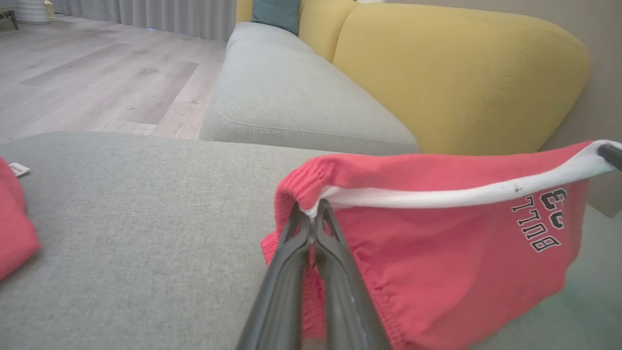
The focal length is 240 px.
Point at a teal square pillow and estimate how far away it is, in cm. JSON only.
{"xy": [275, 12], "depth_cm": 216.8}
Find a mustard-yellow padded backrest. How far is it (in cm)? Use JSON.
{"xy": [476, 73], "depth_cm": 55.0}
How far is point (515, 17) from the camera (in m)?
0.526
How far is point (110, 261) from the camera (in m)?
0.162
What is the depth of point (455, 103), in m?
0.600
